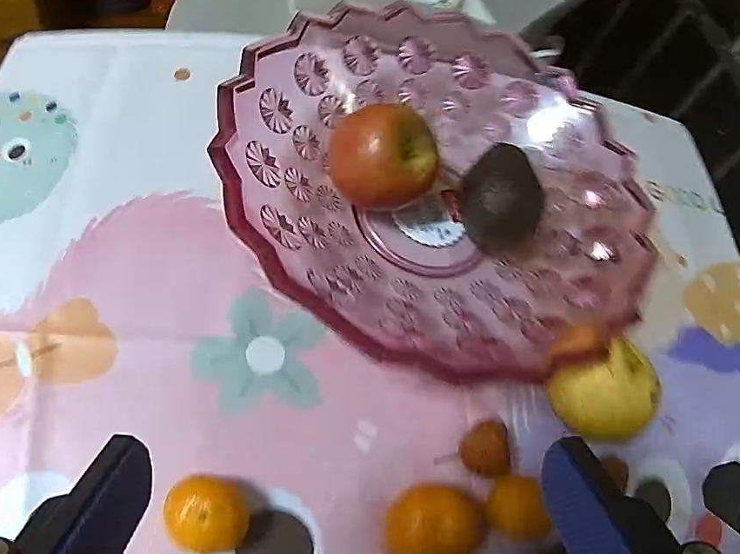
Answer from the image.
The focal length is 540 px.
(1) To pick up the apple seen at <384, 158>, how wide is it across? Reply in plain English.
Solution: The span of the apple seen at <384, 158> from edge to edge is 65 mm.
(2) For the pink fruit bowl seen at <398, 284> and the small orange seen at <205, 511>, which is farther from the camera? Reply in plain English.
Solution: Comparing the pink fruit bowl seen at <398, 284> with the small orange seen at <205, 511>, the object at greater depth is the pink fruit bowl.
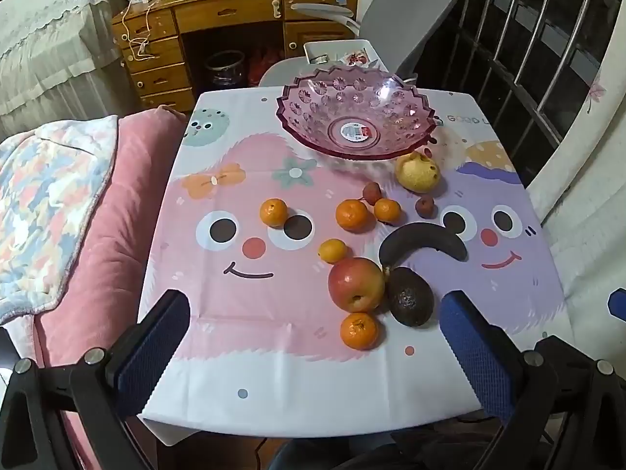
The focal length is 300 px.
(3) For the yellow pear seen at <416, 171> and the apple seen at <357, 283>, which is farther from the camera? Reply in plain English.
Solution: Comparing the yellow pear seen at <416, 171> with the apple seen at <357, 283>, the object at greater depth is the yellow pear.
